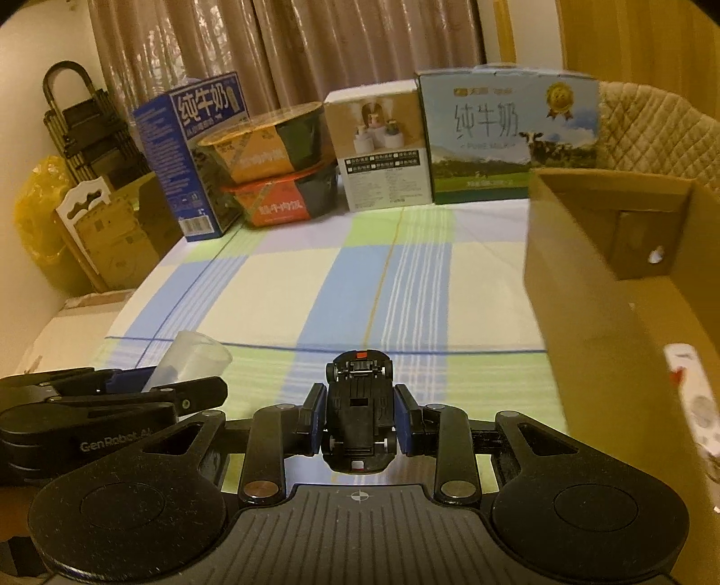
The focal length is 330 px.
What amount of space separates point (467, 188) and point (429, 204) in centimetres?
6.5

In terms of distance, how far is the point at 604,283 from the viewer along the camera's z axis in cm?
14.2

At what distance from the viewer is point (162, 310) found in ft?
1.43

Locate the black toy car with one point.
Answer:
[359, 414]

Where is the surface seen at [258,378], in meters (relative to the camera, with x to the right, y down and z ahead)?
(-0.096, 0.064, 0.311)

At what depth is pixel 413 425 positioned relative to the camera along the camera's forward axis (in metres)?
0.10

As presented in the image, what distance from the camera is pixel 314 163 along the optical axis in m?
0.47

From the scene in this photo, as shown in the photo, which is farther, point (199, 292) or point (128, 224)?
point (128, 224)

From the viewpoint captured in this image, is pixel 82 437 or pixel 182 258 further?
pixel 182 258

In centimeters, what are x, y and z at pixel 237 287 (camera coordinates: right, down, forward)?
(-16.2, -3.2, 43.2)

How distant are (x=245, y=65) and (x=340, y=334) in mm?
1461

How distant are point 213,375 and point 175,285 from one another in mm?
355

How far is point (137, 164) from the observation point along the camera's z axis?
4.979ft

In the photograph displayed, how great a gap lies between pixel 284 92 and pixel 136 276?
94.9 cm

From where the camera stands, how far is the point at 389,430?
4.82 inches

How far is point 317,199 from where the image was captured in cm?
50.0

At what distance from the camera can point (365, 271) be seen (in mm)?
401

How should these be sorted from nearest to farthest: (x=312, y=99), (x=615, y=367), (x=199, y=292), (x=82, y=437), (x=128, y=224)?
(x=82, y=437) < (x=615, y=367) < (x=199, y=292) < (x=128, y=224) < (x=312, y=99)

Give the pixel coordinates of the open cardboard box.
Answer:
(599, 252)
